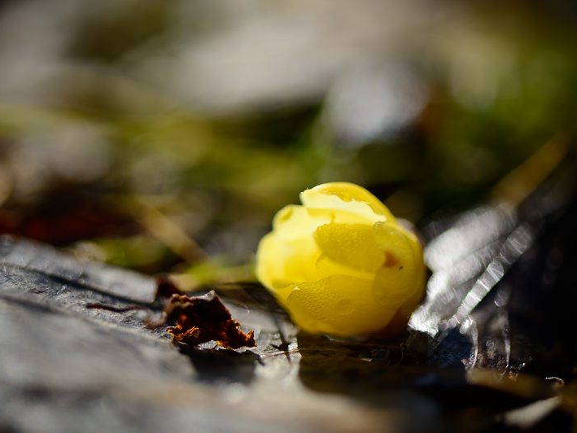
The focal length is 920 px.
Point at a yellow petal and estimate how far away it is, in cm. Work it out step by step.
Pixel: (337, 307)
Opposite edges: (285, 301), (393, 313)
Size in the image = sqrt((393 - 285)**2 + (313 - 301)**2) = 109 px
Real size ~ 1.0 cm
Distance from the camera = focal length * real size / size in the image = 920 * 1.0 / 109 = 8.4 cm
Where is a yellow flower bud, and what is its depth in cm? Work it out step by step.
Pixel: (343, 264)
Opposite edges: (274, 226), (417, 303)
Size in the image = sqrt((417 - 274)**2 + (303 - 226)**2) = 162 px
Real size ~ 1.5 cm
Distance from the camera = focal length * real size / size in the image = 920 * 1.5 / 162 = 8.5 cm
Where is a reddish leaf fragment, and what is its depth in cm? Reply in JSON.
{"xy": [205, 321], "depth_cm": 8.4}
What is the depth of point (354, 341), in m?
0.09
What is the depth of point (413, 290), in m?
0.09
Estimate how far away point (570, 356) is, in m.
0.09
